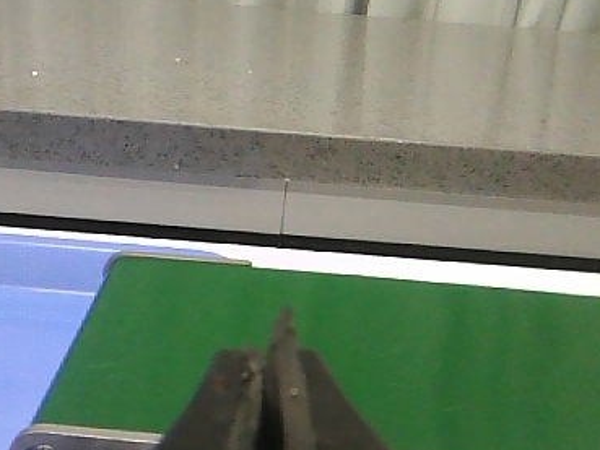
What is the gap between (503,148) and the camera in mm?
599

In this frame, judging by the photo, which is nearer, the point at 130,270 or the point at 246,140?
the point at 130,270

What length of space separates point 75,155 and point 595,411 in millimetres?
404

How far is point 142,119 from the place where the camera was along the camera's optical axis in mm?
580

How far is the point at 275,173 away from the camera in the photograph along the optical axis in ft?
1.97

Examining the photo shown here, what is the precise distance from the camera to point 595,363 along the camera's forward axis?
378 millimetres

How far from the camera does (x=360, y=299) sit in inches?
16.25

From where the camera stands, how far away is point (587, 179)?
60.9 cm

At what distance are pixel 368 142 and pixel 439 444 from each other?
0.31 m

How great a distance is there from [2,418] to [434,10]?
95.1cm

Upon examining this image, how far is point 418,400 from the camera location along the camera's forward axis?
1.104 ft

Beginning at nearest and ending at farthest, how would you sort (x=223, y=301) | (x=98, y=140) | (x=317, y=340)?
1. (x=317, y=340)
2. (x=223, y=301)
3. (x=98, y=140)

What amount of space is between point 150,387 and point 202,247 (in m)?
0.29

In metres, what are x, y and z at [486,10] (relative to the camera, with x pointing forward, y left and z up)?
(1.178, -0.272, 0.313)

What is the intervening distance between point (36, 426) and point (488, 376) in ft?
0.63

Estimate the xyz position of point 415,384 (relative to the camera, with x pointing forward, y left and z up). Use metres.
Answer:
(0.348, -0.050, -0.069)

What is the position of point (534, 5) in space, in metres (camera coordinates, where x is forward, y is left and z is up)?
(1.169, -0.337, 0.317)

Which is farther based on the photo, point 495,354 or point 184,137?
point 184,137

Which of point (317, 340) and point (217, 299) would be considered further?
point (217, 299)

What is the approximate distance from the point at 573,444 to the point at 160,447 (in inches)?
10.62

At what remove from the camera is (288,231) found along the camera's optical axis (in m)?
0.63

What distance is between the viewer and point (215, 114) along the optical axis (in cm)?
61.0

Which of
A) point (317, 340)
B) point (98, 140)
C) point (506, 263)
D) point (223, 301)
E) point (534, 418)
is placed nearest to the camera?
point (534, 418)
